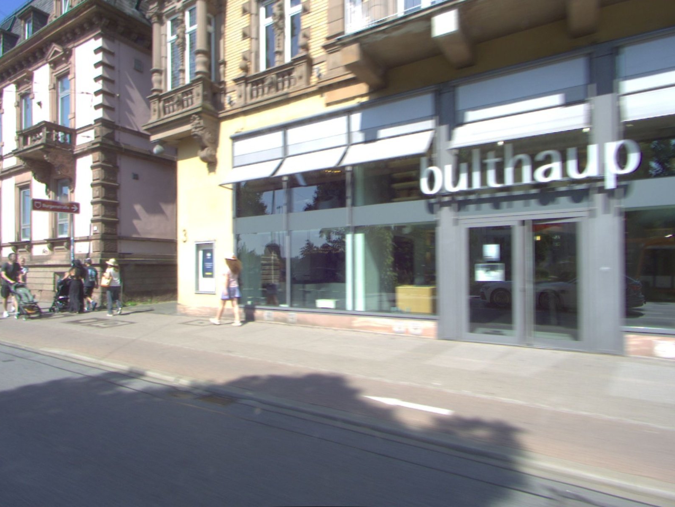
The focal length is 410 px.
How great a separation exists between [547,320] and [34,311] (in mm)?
13942

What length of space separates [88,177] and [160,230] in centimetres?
312

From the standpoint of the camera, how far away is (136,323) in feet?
33.2

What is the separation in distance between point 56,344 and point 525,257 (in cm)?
884

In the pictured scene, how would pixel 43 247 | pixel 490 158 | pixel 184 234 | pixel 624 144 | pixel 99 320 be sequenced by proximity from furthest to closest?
pixel 43 247, pixel 184 234, pixel 99 320, pixel 490 158, pixel 624 144

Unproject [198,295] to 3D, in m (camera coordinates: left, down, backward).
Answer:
(4.00, 1.16, -11.72)

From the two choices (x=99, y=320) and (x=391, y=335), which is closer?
(x=391, y=335)

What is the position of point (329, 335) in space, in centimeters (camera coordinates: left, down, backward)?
(16, 162, -847)

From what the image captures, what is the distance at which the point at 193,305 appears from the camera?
1181cm

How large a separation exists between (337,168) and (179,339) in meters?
4.63

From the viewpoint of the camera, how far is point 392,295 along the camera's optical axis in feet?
34.6

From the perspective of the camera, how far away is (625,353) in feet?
21.6

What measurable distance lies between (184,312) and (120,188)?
20.5 ft

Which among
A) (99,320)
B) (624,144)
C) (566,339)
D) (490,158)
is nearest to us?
(624,144)

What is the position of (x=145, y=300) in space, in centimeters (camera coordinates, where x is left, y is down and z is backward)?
(748, 176, -1579)

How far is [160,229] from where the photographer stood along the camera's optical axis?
54.3 ft

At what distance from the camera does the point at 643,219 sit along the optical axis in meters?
10.2

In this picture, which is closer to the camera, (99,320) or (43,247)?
(99,320)

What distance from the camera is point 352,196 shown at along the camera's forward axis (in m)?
9.13

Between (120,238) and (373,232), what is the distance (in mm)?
10370

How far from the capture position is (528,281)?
23.7 feet

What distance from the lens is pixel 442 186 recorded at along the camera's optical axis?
8036 millimetres
